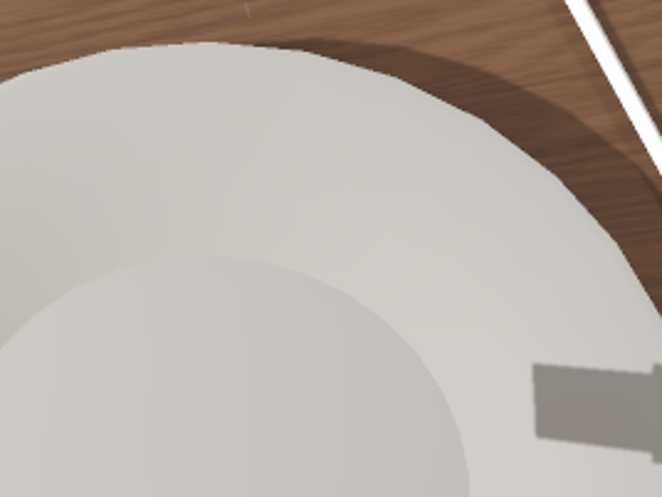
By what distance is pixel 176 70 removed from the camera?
18.9 cm

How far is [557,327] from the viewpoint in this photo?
21.7 centimetres

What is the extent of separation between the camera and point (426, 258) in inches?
8.46

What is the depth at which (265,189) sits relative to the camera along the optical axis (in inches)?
8.16

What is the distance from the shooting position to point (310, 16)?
0.21 meters

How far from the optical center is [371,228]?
21.2cm

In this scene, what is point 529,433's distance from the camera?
0.750 feet

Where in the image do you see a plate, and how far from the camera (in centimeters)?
(213,451), 22.7 centimeters
